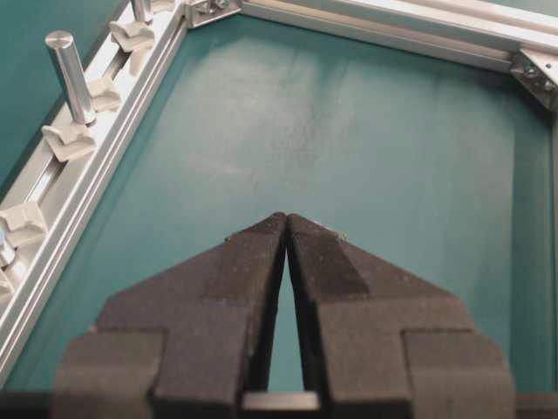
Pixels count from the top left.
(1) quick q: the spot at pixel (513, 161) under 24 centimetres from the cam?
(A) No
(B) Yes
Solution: (A) No
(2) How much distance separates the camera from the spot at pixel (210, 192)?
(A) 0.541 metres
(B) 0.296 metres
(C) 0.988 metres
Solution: (B) 0.296 metres
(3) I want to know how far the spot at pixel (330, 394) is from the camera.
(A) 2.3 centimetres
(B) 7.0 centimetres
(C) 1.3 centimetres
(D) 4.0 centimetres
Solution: (B) 7.0 centimetres
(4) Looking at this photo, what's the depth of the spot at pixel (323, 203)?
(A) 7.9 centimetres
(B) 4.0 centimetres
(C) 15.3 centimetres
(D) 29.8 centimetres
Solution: (D) 29.8 centimetres
